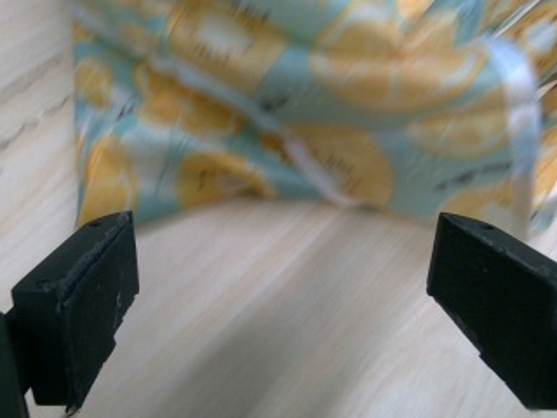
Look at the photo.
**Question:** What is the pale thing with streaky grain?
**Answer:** It is a wood-grain surface, like a tabletop or floor.

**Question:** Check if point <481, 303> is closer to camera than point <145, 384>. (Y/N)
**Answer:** Y.

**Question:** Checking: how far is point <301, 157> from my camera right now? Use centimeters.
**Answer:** Maybe 13.8 centimetres.

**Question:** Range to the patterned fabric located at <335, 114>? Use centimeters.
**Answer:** 11.9 centimetres from the camera.

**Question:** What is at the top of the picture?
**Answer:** Fabric with a fruit print

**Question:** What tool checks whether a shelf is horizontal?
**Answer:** A spirit level

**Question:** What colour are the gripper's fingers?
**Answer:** Black

